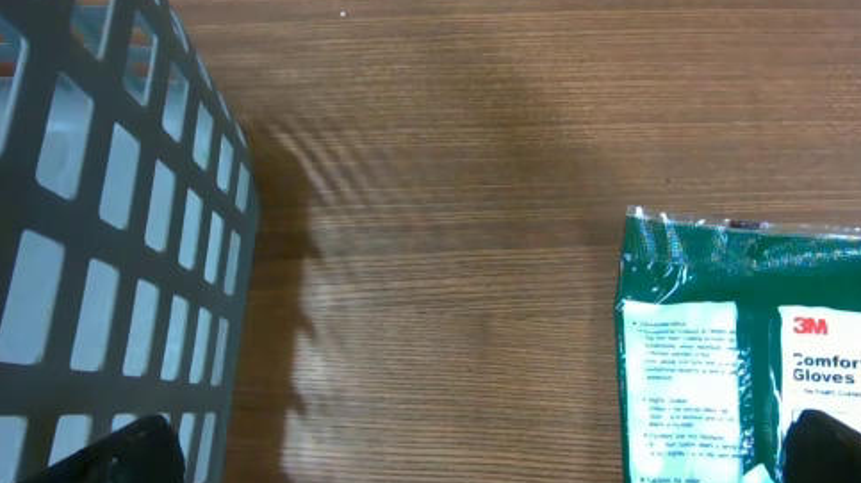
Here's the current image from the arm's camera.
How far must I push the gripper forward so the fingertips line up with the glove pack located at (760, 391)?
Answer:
around 13.2 cm
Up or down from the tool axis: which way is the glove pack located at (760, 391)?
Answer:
down
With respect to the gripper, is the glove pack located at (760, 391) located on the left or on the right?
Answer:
right
